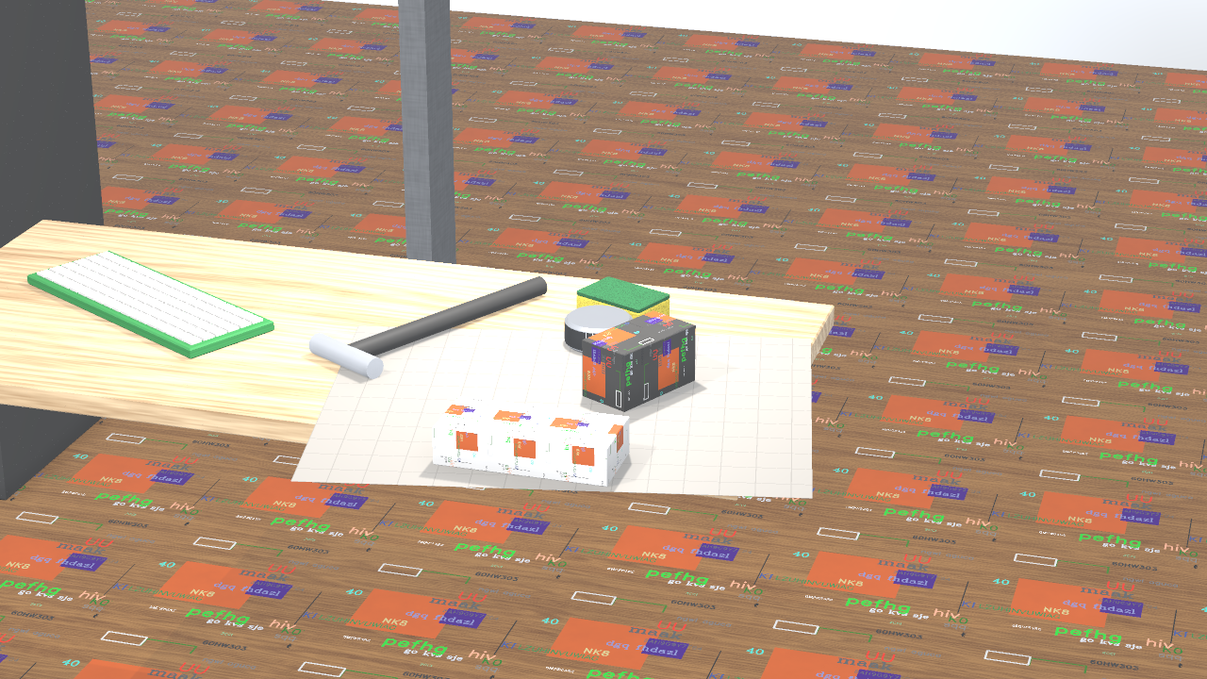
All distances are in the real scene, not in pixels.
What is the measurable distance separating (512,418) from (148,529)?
187.8cm

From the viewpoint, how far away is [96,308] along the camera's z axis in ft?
10.264

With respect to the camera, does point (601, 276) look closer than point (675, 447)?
No

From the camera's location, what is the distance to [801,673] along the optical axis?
397.8 centimetres

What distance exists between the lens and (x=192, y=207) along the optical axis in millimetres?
6043

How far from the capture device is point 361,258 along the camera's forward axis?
3323mm

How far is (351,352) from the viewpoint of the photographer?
9.715 ft

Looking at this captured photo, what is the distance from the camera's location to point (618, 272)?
563.4 cm

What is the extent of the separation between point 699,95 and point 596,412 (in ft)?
13.857

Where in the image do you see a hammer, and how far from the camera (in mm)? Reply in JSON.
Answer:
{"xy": [420, 328], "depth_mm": 3044}

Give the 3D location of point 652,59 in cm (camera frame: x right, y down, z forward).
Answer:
(14.3, -82.4, 722.1)

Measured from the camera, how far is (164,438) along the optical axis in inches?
189.30

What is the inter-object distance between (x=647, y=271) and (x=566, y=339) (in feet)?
8.573

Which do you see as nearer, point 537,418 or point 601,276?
point 537,418

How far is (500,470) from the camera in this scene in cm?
270.9

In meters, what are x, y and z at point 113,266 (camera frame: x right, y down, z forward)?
(-0.650, -0.097, 3.250)

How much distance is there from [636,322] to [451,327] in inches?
11.09

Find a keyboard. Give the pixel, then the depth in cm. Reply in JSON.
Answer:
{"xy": [151, 304], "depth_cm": 312.7}

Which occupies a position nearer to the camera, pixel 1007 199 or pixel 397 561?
pixel 397 561
